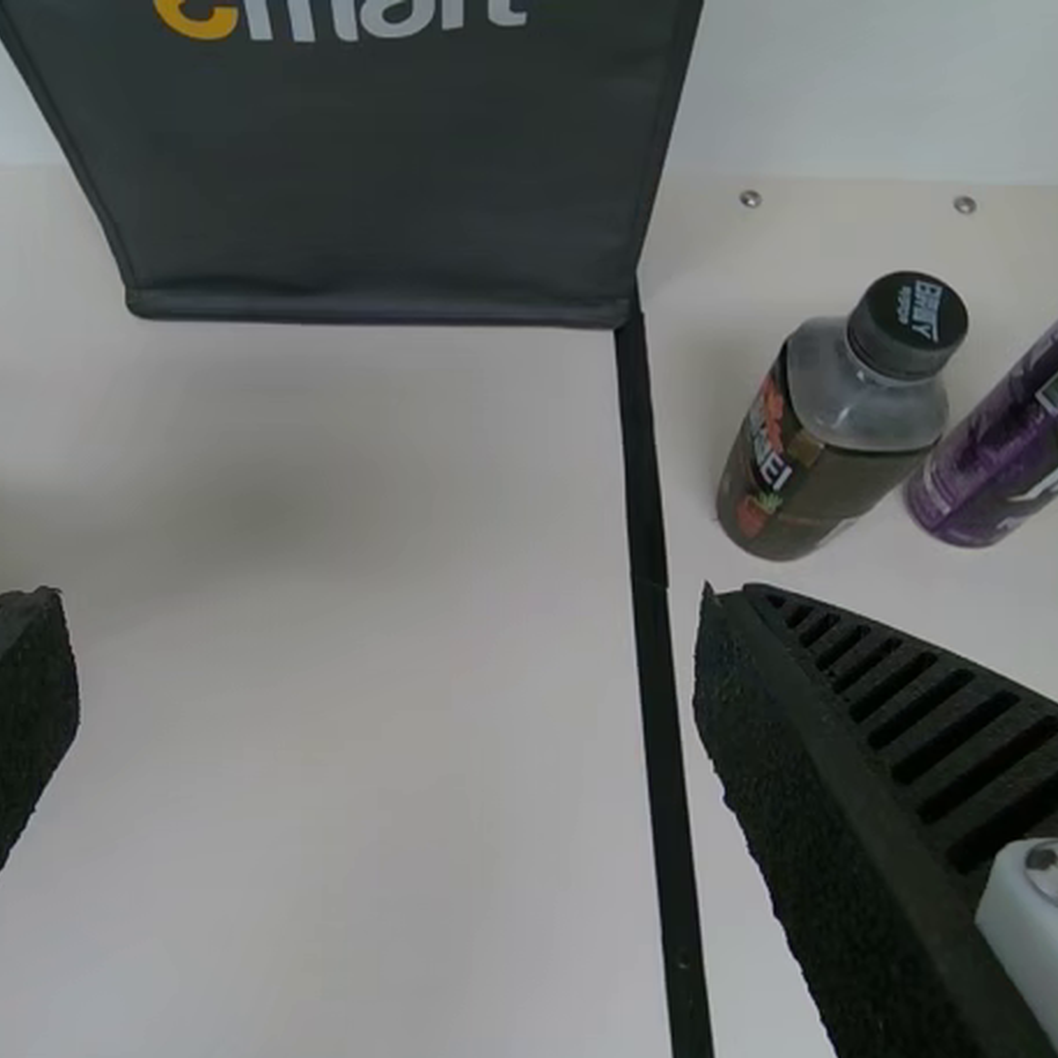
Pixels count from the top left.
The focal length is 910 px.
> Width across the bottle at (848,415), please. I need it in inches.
2.9 in
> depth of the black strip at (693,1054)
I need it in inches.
15.1 in
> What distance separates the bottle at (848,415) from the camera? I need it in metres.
0.371 m
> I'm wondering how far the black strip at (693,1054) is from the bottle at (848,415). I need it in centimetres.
27.6 cm
